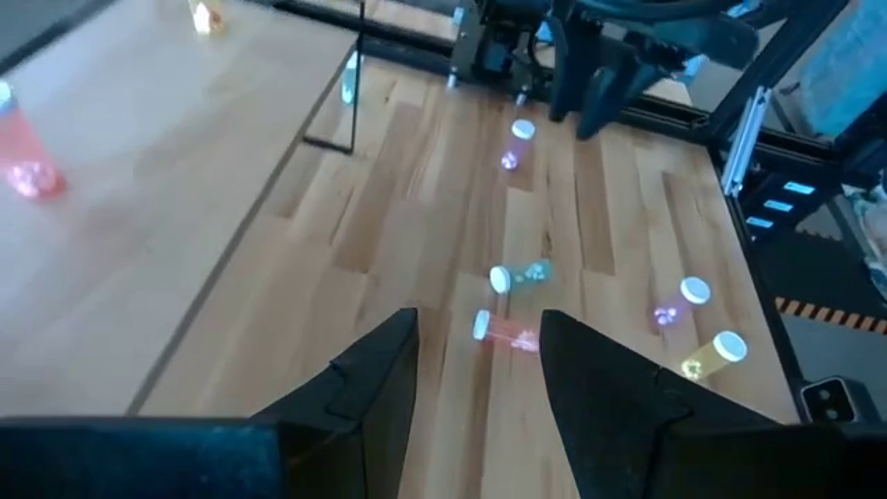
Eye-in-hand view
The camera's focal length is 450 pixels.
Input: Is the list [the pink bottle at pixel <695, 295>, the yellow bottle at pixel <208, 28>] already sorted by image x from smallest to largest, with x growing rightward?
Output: no
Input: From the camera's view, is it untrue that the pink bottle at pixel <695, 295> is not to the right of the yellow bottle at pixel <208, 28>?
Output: yes
